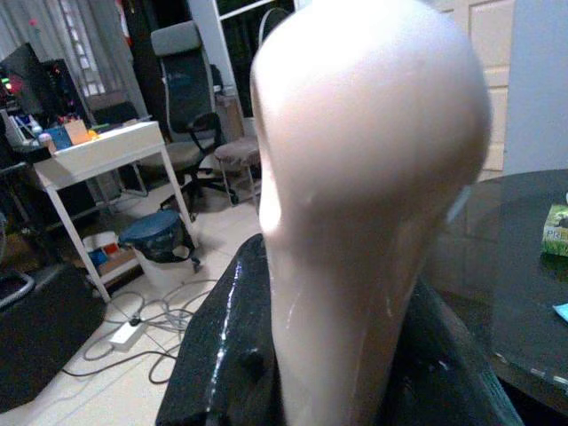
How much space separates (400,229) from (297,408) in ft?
0.114

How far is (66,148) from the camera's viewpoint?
4.267 feet

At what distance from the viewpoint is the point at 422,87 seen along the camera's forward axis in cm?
4.6

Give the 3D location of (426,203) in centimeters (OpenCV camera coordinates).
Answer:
(2.0, -0.1, 5.1)

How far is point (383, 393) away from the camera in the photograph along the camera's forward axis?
0.063 metres

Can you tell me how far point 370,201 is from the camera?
0.048m

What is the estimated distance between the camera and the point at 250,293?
2.48 inches

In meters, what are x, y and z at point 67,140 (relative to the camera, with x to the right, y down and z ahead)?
(-0.801, -0.263, 1.312)

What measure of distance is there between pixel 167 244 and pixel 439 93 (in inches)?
54.80

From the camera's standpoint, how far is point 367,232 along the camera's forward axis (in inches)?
2.00

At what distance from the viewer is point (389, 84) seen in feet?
0.148

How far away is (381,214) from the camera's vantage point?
4.9cm

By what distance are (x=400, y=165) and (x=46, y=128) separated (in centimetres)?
160.1

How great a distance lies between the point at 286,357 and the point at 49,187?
57.13 inches

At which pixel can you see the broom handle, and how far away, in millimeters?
(356, 178), 47 millimeters
